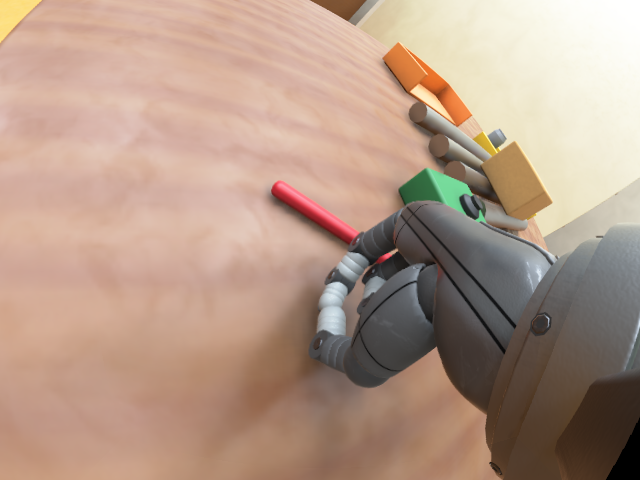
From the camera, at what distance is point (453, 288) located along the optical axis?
2.43 inches

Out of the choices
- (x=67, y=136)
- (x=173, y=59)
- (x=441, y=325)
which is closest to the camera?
(x=441, y=325)

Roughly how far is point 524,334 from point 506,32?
3373 mm

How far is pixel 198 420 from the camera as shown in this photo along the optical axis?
0.304 ft

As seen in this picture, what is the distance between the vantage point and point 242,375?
0.371ft

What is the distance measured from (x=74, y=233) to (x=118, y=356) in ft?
0.18

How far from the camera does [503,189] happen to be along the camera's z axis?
400 mm

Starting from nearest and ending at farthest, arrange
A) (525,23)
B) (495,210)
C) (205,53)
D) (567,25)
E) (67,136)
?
(67,136)
(205,53)
(495,210)
(567,25)
(525,23)

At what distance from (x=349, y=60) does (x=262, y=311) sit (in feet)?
1.39

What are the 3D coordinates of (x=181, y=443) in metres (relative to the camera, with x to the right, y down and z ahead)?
(-0.053, 0.078, 0.084)

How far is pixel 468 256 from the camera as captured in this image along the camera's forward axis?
6.4 centimetres

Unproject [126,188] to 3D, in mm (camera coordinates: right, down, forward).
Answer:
(-93, -25, 117)

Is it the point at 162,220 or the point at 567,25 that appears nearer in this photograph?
the point at 162,220

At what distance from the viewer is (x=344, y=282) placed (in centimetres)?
14.5

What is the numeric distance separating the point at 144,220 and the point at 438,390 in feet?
0.70

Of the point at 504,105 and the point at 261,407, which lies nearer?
the point at 261,407

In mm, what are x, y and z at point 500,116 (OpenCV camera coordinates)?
(1680, -1149, 2174)

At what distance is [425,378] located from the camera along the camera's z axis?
0.18 meters

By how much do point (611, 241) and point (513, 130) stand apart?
9.349 ft

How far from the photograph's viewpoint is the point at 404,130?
374 mm

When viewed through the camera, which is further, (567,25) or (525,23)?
(525,23)

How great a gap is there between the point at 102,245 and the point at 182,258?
0.04m

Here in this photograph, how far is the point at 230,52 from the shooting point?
0.22 metres
